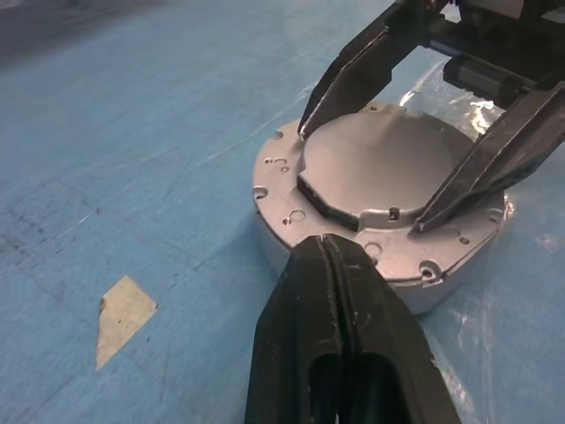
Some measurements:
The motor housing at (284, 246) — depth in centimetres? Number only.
11.5

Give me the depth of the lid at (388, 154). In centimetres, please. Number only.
12.4

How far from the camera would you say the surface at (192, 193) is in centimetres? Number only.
18.1

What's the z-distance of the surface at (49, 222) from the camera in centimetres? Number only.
17.0

